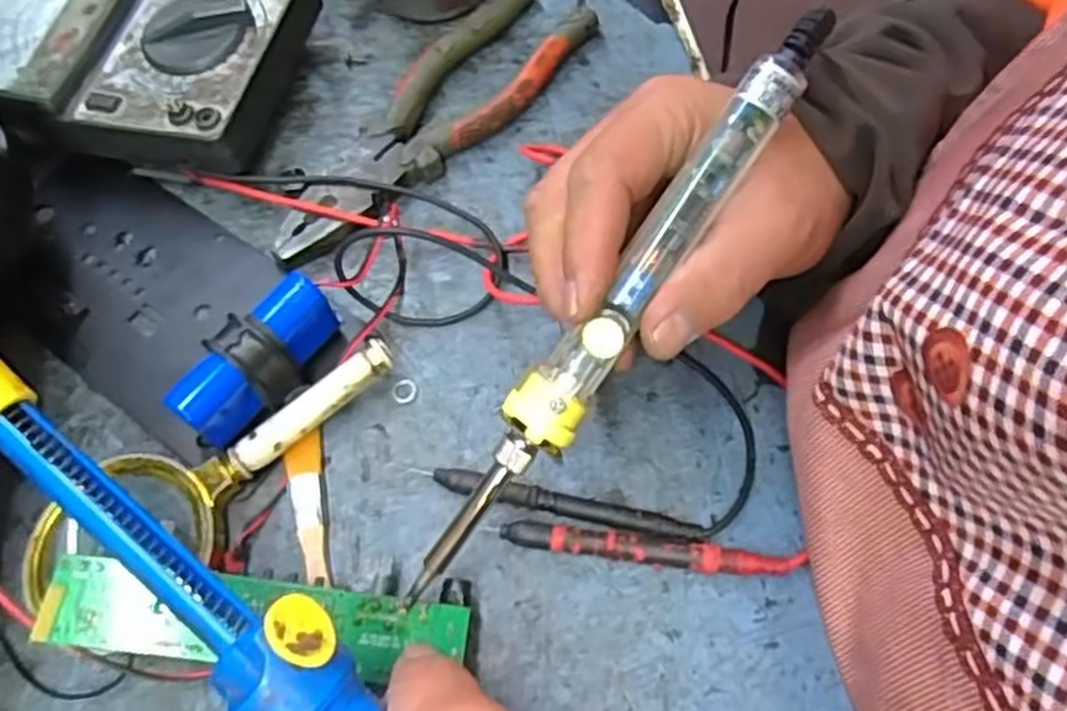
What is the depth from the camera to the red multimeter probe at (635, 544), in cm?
29.7
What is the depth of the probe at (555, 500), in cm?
30.7
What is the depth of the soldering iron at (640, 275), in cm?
26.8
